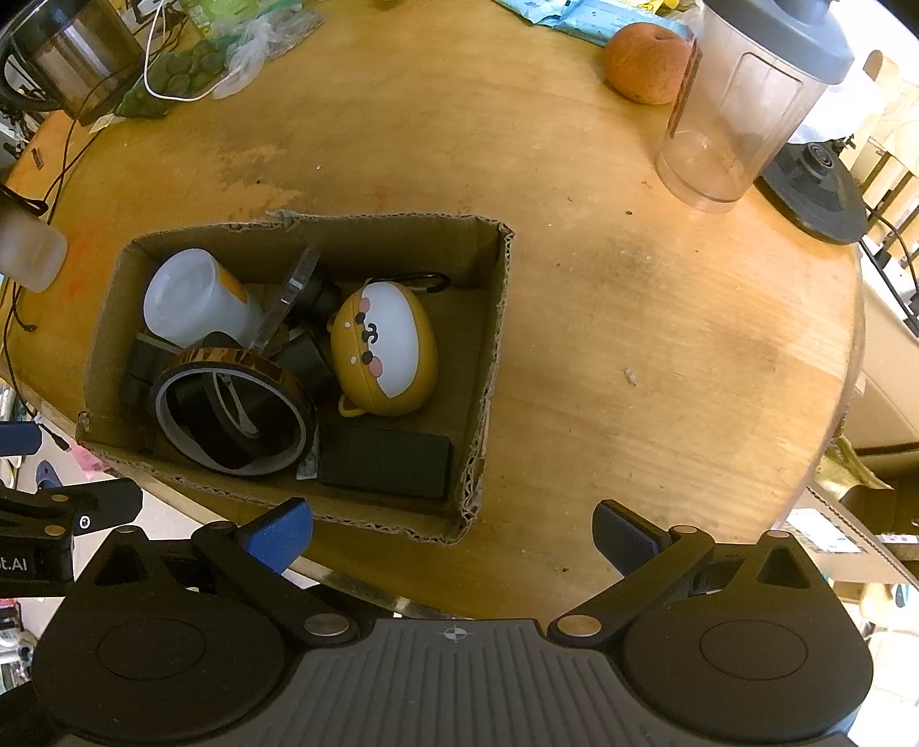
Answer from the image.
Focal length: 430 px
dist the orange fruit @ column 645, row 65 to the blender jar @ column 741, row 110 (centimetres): 12.6
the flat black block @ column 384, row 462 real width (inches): 1.3
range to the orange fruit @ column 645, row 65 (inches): 9.3
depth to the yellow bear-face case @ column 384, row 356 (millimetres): 198
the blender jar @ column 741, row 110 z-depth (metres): 0.158
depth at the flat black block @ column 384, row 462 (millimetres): 219
